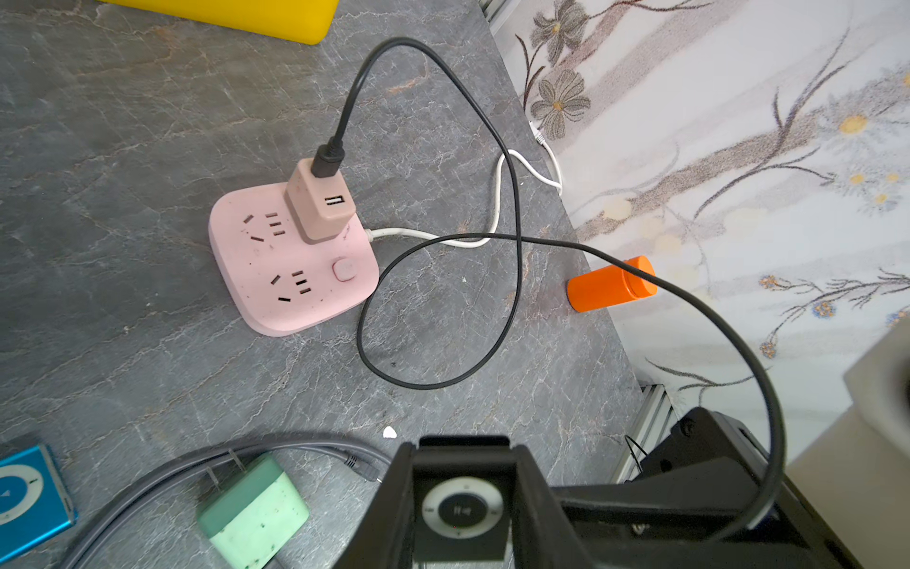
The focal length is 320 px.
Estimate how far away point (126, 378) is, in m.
0.180
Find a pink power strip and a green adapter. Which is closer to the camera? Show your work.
Pink power strip: at (295, 281), depth ≈ 22.2 cm
Green adapter: at (251, 516), depth ≈ 17.9 cm
Comparison: 17.9 < 22.2
Closer to the camera: green adapter
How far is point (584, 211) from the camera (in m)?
0.628
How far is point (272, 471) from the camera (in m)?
0.190
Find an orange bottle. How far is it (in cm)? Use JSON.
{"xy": [608, 287], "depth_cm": 45.0}
